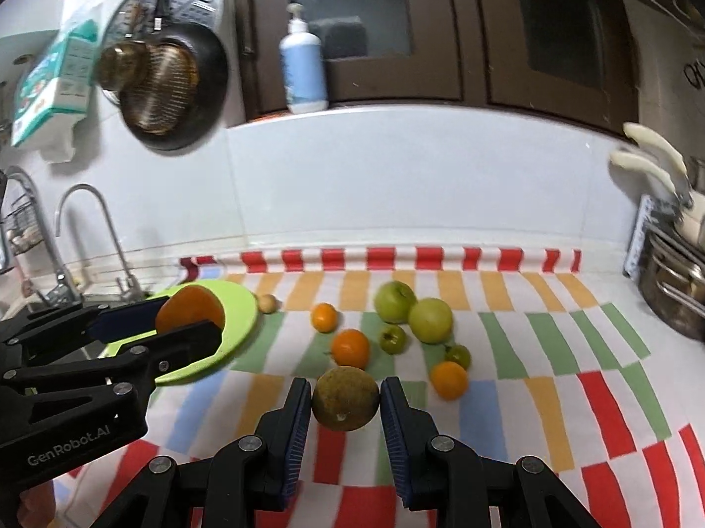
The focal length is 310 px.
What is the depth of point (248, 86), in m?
0.41
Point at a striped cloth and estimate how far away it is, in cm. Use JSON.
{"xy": [564, 409], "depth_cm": 22.6}
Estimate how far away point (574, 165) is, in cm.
34.8
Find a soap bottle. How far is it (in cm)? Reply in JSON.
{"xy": [304, 73], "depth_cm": 34.5}
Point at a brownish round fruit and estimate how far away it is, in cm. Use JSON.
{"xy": [346, 398], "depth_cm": 10.8}
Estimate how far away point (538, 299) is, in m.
0.38
